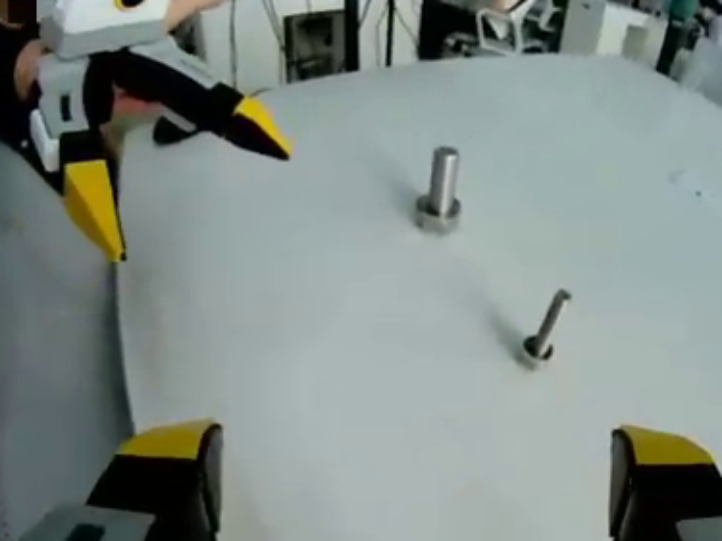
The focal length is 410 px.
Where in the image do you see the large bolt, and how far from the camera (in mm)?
(439, 191), 294 mm

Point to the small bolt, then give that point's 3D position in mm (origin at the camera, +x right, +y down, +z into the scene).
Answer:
(545, 326), at (102, 32, 209)

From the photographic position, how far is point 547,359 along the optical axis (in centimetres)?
22.4

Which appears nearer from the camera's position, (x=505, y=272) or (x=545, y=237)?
(x=505, y=272)

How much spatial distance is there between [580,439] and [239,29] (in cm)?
235.8

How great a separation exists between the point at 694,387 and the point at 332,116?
0.465m

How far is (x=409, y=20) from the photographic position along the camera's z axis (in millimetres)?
1889

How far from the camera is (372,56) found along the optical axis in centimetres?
198.7

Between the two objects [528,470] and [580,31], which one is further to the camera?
[580,31]

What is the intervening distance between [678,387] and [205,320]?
0.323 m

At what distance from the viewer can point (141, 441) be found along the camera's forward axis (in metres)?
0.073

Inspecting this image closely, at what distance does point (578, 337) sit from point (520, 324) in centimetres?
4.1

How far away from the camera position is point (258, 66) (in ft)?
6.803

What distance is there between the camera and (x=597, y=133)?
0.458 metres

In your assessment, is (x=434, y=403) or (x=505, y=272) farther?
(x=505, y=272)

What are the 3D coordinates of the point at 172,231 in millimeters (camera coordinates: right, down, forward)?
(-165, -32, 330)

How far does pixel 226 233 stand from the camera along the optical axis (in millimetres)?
324

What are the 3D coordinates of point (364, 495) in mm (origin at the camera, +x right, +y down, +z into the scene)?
(0, 112, 181)

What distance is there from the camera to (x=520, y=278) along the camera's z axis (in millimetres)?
280
